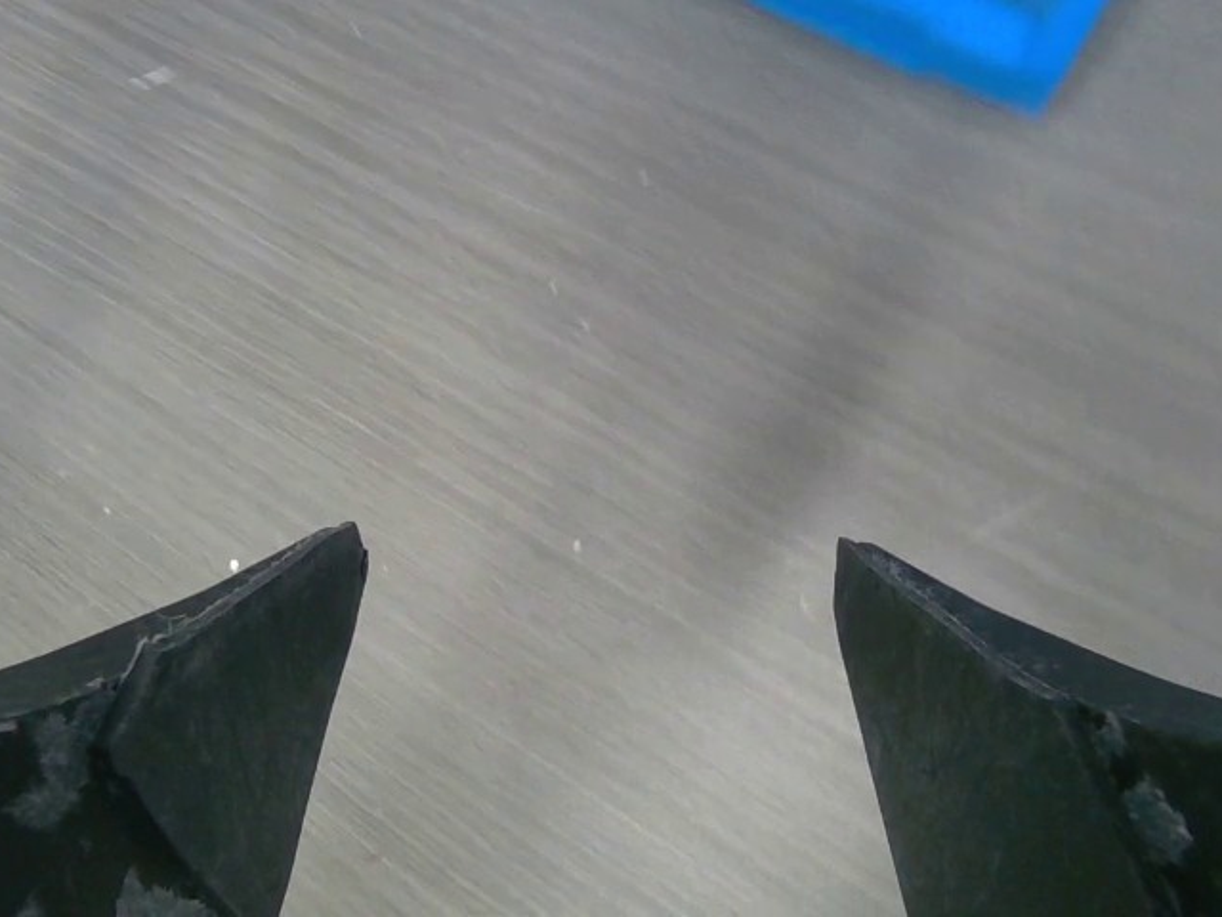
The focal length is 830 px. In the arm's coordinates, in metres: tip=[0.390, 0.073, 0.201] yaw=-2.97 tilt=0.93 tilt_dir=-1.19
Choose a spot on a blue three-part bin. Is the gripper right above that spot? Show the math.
Blue three-part bin: pixel (995, 46)
Where the gripper would land: (724, 512)
Gap right in the picture ≈ 0.090 m
Gap up in the picture ≈ 0.144 m
Picture right, in the arm's axes = (cos(yaw), sin(yaw)) = (cos(-2.97), sin(-2.97)) = (-0.985, -0.171)
Picture up, in the arm's axes = (-sin(yaw), cos(yaw)) = (0.171, -0.985)
Move = gap right × picture right + gap up × picture up = 0.090 × (-0.985, -0.171) + 0.144 × (0.171, -0.985) = (-0.064, -0.157) m
New position = tip + move = (0.390, 0.073) + (-0.064, -0.157) = (0.326, -0.084) m
Distance to move = √((-0.064)² + (-0.157)²) = 0.170 m
Lined up (within 0.02 m)? 0.170 ≥ 0.02, so no
